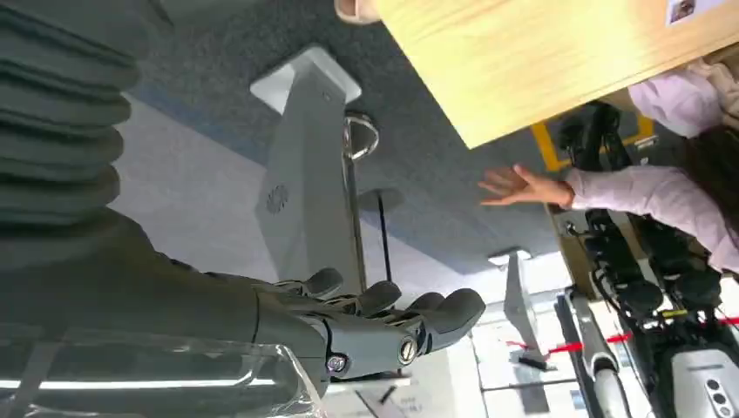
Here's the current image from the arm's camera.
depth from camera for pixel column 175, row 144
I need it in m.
1.60 m.
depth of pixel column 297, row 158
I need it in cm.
112 cm.
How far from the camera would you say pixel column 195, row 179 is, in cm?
185 cm.
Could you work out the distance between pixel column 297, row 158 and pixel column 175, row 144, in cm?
80 cm.
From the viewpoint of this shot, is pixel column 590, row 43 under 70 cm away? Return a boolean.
True
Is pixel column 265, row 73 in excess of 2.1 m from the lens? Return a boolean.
False
